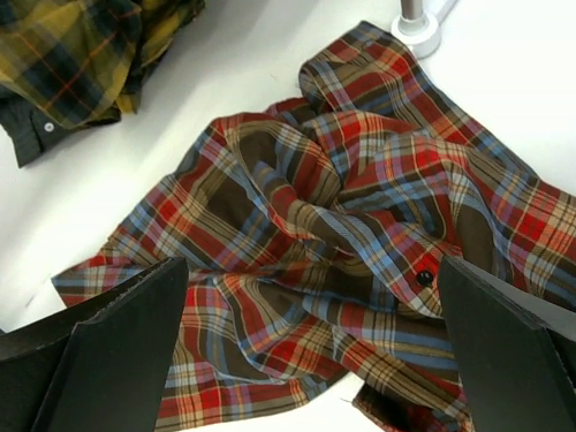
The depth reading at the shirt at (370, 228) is 34.2 cm.
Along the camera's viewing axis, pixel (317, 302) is 34.7 cm out.
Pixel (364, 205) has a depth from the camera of 37.9 cm.
